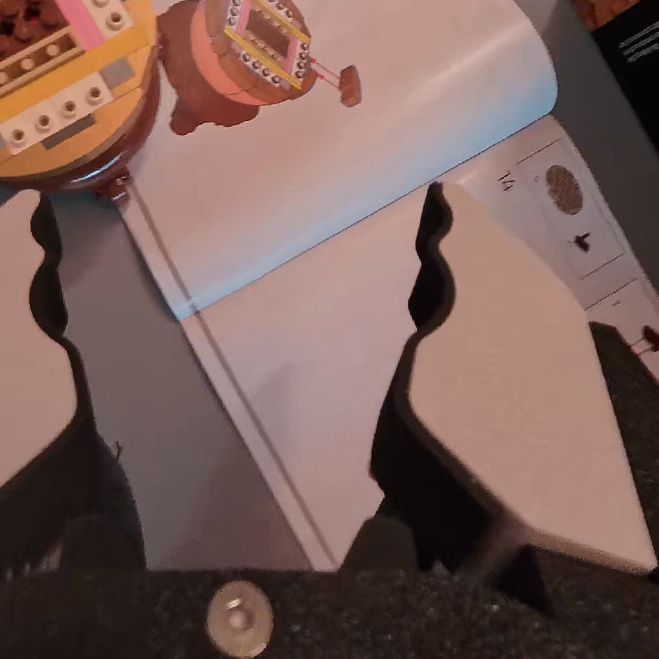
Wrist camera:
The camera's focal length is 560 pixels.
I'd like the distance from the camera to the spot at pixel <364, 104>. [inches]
8.5 inches
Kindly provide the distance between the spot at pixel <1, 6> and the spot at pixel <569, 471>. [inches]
6.6 inches
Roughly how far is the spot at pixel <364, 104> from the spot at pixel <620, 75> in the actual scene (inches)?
4.5 inches
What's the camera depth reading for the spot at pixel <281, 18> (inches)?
8.4 inches
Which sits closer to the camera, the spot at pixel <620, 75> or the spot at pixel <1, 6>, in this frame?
The spot at pixel <1, 6>
